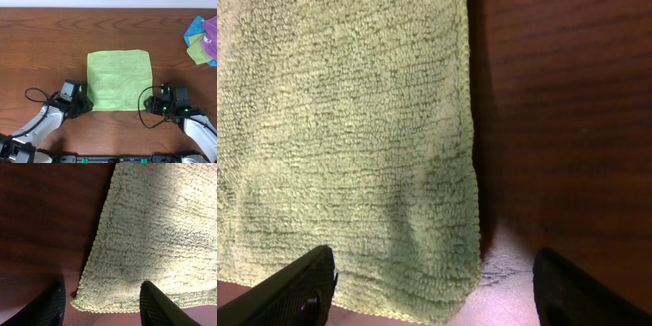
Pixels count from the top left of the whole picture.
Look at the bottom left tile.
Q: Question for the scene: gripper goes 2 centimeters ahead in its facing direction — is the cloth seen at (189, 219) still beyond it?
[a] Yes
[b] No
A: [a] Yes
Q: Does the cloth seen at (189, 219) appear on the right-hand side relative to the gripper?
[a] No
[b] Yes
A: [b] Yes
